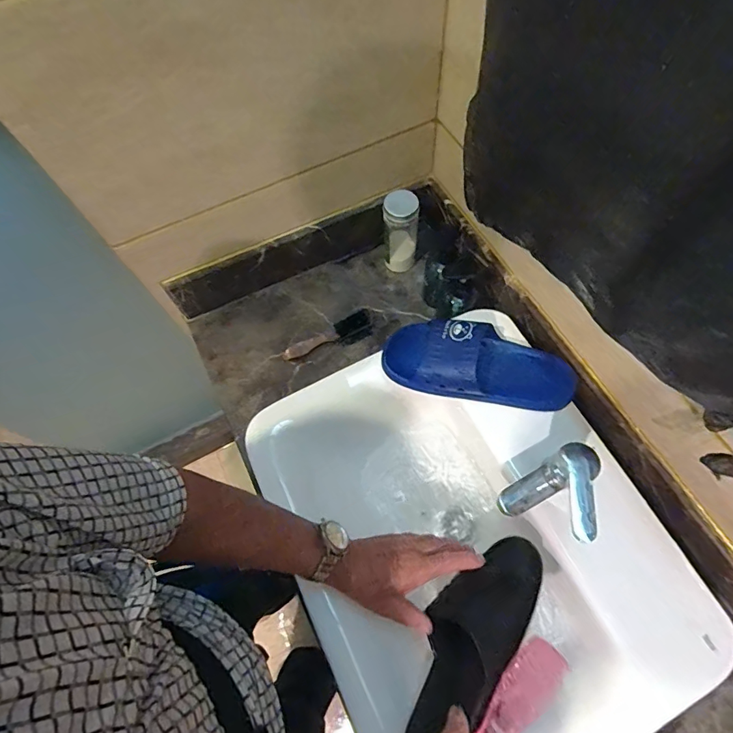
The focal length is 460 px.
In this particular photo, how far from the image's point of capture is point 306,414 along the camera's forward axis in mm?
680

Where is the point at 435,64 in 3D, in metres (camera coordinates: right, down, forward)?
(0.098, -0.427, 0.653)

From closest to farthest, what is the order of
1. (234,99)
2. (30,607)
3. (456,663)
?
(30,607) → (456,663) → (234,99)

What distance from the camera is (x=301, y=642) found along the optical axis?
121.2cm

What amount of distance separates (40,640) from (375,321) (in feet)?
2.215

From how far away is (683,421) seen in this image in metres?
0.555

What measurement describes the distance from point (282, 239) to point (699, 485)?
70.4 cm

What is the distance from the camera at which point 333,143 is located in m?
0.707

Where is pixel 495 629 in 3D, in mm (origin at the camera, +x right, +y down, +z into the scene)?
(144, 295, 519)

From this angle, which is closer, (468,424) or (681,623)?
(681,623)

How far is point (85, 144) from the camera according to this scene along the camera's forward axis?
572 millimetres

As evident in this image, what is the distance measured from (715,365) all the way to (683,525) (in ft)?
1.075

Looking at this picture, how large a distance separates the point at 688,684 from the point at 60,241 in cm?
92.8

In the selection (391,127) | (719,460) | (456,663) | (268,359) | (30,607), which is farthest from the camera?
(268,359)

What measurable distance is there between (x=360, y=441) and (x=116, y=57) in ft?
1.857

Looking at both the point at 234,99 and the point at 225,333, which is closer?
the point at 234,99

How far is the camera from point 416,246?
83.5 centimetres

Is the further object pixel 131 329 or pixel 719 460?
pixel 131 329

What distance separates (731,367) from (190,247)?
70.4 cm

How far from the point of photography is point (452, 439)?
726mm

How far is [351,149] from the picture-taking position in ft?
2.373

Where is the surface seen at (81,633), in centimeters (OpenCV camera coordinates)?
(-15.0, 14.0, 24.3)

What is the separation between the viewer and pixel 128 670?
0.820ft
